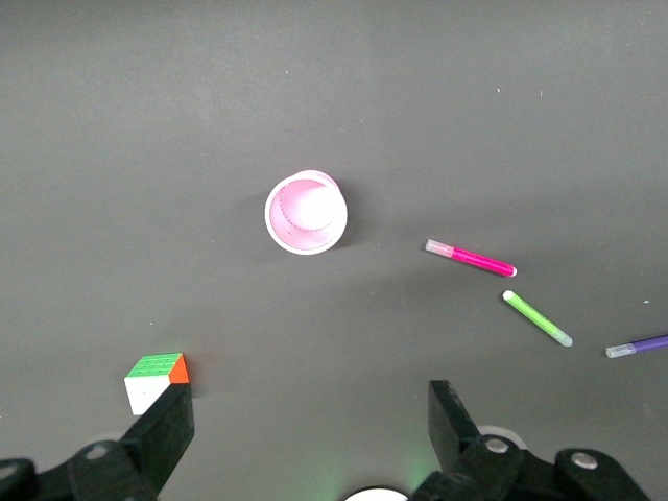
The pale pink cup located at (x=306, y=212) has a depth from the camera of 54.2 cm.
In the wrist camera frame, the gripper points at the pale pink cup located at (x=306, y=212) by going up.
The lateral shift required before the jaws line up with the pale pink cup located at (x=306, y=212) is 3.2 cm left.
